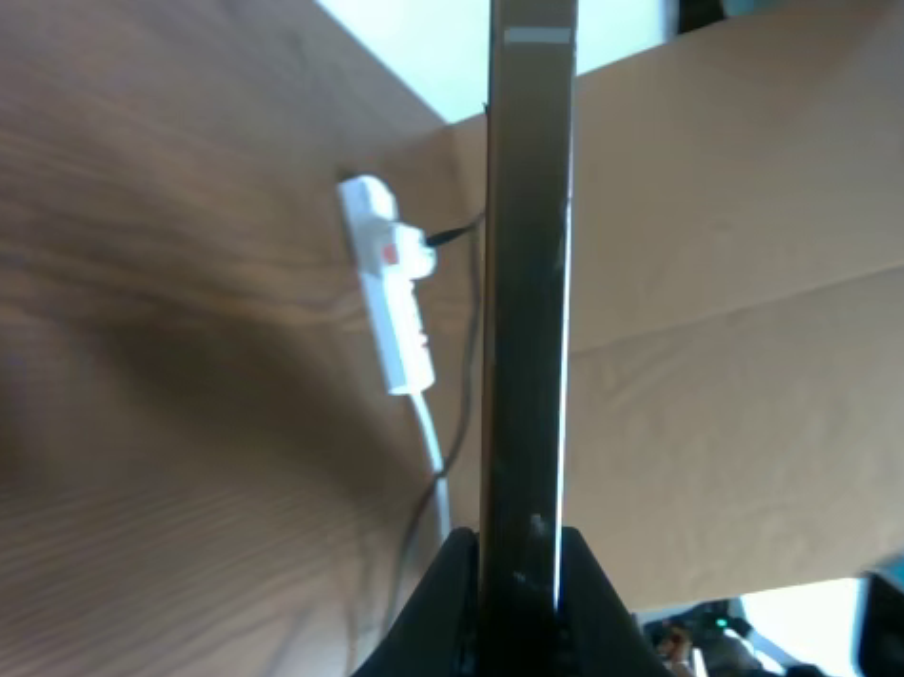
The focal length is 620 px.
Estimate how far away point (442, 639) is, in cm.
6.3
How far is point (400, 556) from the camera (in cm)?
50.8
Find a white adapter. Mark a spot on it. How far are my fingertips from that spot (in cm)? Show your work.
Where the fingertips would meet: at (509, 562), depth ~ 9.5 cm
White adapter: at (393, 253), depth ~ 54.2 cm
Ahead = object depth - fingertip depth = 54.2 - 9.5 = 44.7 cm
Right of the fingertips ~ -10.6 cm
Down from the fingertips ~ -11.2 cm
Straight-line distance = sqrt(ahead**2 + right**2 + down**2) = sqrt(44.7**2 + (-10.6)**2 + (-11.2)**2) = 47.3 cm
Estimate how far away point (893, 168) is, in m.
0.806
